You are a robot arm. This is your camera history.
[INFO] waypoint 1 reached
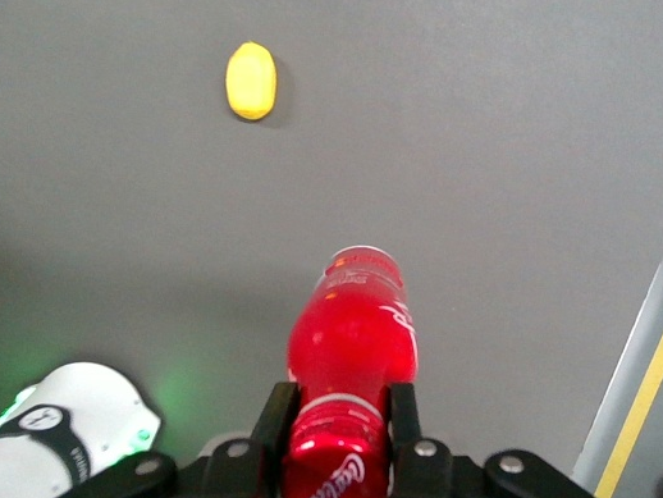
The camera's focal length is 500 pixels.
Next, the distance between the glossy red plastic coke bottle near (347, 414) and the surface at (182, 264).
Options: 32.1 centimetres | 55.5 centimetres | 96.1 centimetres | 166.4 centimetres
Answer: 55.5 centimetres
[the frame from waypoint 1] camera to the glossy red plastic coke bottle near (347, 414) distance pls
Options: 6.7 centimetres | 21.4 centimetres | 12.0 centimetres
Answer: 12.0 centimetres
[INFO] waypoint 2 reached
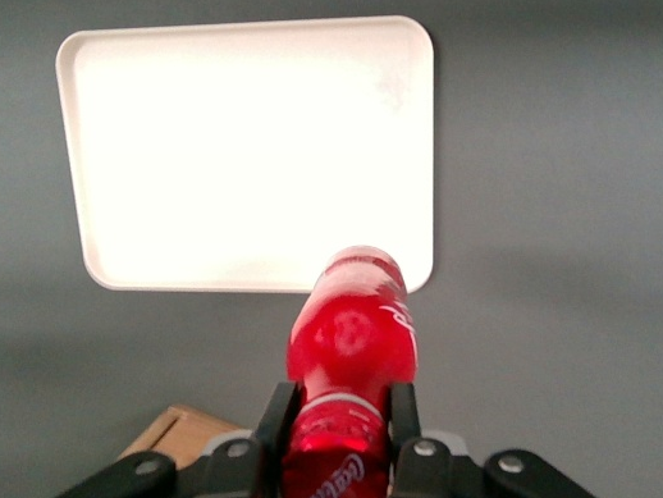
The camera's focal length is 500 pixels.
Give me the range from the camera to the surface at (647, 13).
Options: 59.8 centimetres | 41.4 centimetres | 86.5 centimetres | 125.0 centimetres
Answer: 41.4 centimetres
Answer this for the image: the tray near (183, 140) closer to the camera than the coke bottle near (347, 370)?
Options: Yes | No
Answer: No
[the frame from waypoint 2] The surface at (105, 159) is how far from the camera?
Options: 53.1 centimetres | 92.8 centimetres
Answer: 53.1 centimetres
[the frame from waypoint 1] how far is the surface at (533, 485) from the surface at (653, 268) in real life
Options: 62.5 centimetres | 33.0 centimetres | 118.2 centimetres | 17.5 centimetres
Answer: 62.5 centimetres
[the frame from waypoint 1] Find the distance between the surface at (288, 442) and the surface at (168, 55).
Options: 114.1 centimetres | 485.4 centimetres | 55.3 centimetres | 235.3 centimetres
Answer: 55.3 centimetres
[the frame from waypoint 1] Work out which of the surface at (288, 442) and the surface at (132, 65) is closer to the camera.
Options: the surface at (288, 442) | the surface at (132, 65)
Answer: the surface at (288, 442)
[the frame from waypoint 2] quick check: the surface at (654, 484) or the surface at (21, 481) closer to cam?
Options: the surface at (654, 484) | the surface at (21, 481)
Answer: the surface at (654, 484)
